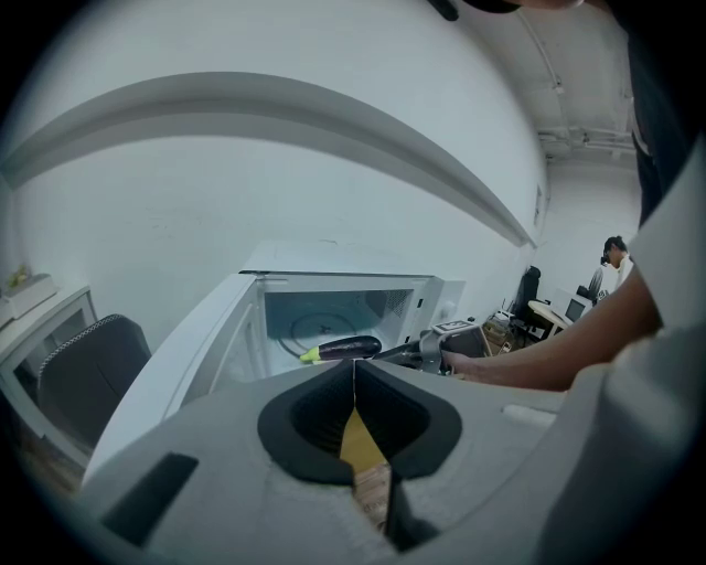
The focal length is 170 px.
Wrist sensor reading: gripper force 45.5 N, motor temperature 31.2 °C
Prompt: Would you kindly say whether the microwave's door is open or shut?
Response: The microwave's door is open.

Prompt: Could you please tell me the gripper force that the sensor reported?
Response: 45.5 N

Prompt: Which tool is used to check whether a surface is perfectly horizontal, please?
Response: A spirit level

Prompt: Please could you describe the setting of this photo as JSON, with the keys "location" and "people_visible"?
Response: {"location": "indoor room", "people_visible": true}

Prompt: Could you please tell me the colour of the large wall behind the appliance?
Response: White

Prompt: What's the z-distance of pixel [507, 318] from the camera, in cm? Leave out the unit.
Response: 168.4

